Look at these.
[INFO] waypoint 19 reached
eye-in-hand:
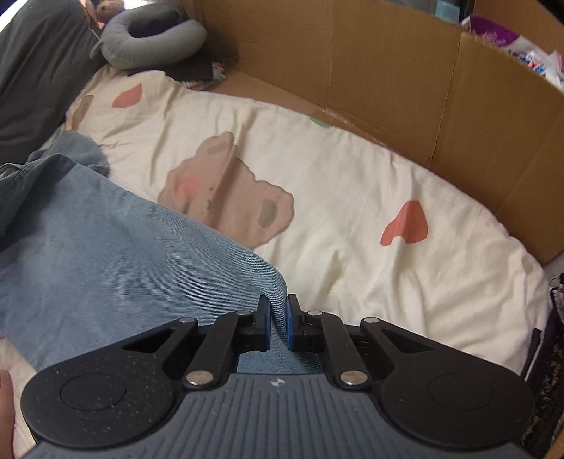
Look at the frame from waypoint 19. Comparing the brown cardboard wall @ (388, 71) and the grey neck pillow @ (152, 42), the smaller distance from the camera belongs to the brown cardboard wall.
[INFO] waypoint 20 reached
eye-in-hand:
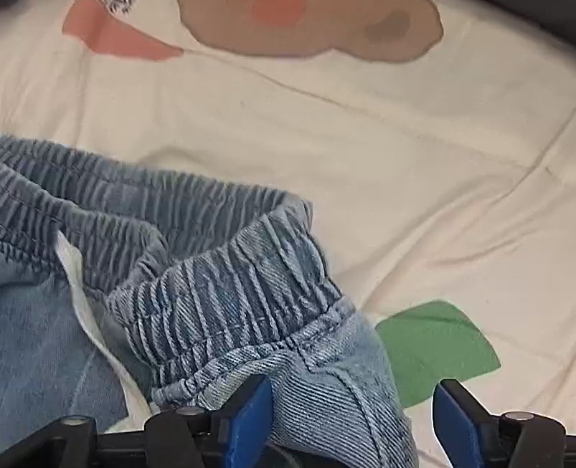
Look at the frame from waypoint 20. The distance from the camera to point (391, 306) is 26 centimetres.
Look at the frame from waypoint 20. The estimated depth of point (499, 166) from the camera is 28 centimetres.
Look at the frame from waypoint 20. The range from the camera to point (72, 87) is 33 centimetres.
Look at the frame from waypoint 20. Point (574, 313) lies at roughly 25 centimetres from the camera.
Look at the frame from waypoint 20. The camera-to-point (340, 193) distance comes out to 29 centimetres.
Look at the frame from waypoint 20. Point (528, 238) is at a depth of 26 centimetres.
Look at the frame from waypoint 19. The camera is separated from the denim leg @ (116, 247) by 27 centimetres.
